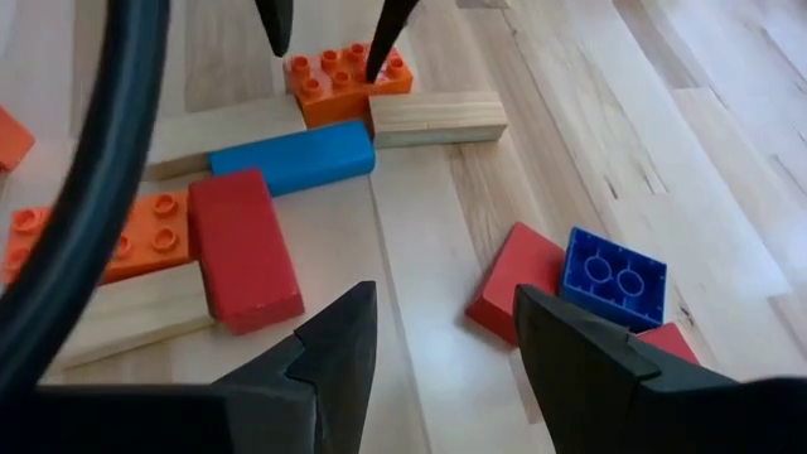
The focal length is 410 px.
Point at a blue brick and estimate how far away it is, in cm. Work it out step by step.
Position in the image: (304, 159)
Edges: (287, 134), (299, 190)
Apparent size = √((299 − 287)² + (190 − 134)²) = 57 px
Actual size ≈ 2.8 cm
Distance = focal length × actual size / apparent size = 410 × 2.8 / 57 = 20.1 cm
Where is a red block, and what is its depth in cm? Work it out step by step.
Position in the image: (250, 279)
Edges: (219, 176), (262, 325)
Apparent size = √((262 − 219)² + (325 − 176)²) = 155 px
Actual size ≈ 6.3 cm
Distance = focal length × actual size / apparent size = 410 × 6.3 / 155 = 16.7 cm
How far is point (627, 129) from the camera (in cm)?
26.0
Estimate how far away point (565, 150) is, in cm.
24.4
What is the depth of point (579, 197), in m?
0.230
